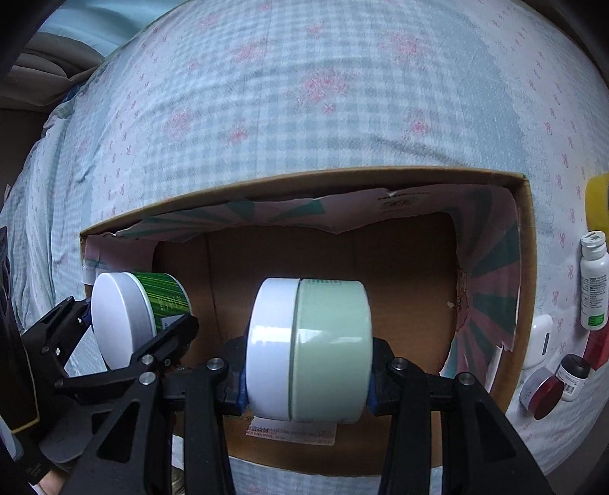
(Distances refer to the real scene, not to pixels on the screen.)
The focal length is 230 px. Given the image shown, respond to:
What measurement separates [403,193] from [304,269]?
107mm

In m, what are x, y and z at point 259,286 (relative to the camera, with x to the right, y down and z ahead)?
(-0.039, 0.022, 0.194)

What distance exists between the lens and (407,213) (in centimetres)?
13.9

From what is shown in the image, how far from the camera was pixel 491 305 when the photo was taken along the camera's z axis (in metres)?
0.10

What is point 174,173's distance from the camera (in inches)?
8.30

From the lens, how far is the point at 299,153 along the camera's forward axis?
178 millimetres

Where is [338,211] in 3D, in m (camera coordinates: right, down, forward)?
(0.016, -0.024, 0.113)

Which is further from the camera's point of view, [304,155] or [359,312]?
[304,155]

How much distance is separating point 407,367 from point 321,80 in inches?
8.77

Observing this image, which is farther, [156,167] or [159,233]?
[156,167]

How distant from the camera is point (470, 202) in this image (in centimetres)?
10.3

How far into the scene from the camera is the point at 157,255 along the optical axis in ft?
0.71

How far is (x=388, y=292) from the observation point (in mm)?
170

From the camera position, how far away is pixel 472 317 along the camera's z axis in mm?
120

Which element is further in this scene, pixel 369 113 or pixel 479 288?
pixel 369 113

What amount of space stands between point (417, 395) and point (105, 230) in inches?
8.38

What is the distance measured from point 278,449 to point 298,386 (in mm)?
93
